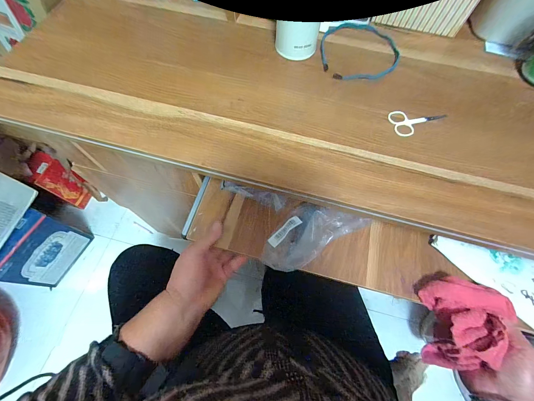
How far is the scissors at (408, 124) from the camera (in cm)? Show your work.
Edge pixels: (388, 114), (443, 118)
Real size parallel to the image plane ≈ 7.8 cm
Apparent size = √((443 - 388)² + (118 - 114)²) = 55 px
Focal length ≈ 250 px
Depth = focal length × real size / apparent size = 250 × 7.8 / 55 = 35.5 cm
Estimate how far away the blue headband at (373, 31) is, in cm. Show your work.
Edge pixels: (319, 50), (399, 50)
Real size parallel to the image plane ≈ 12.7 cm
Apparent size = 399 - 319 = 80 px
Depth = focal length × real size / apparent size = 250 × 12.7 / 80 = 39.7 cm
